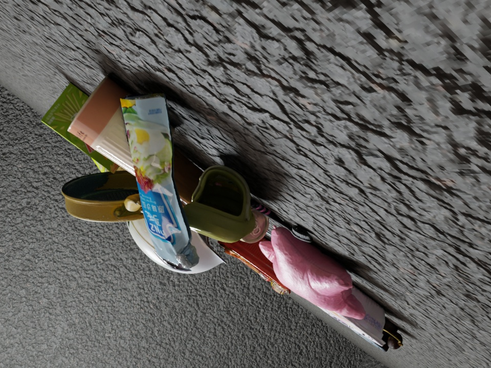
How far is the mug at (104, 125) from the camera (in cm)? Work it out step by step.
Edge pixels: (68, 127), (133, 173)
Real size ~ 10.0 cm
Size in the image = sqrt((133 - 68)**2 + (173 - 127)**2) = 80 px
Focal length ~ 470 px
Depth = focal length * real size / size in the image = 470 * 10.0 / 80 = 58.8 cm
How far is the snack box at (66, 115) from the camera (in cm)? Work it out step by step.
Edge pixels: (46, 112), (118, 167)
Real size ~ 16.2 cm
Size in the image = sqrt((118 - 46)**2 + (167 - 112)**2) = 91 px
Depth = focal length * real size / size in the image = 470 * 16.2 / 91 = 83.7 cm
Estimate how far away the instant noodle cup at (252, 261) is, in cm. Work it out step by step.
Edge pixels: (219, 241), (287, 294)
Real size ~ 19.4 cm
Size in the image = sqrt((287 - 219)**2 + (294 - 241)**2) = 86 px
Depth = focal length * real size / size in the image = 470 * 19.4 / 86 = 106.0 cm
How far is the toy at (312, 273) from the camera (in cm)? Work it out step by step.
Edge pixels: (259, 242), (364, 315)
Real size ~ 19.2 cm
Size in the image = sqrt((364 - 259)**2 + (315 - 242)**2) = 128 px
Depth = focal length * real size / size in the image = 470 * 19.2 / 128 = 70.5 cm
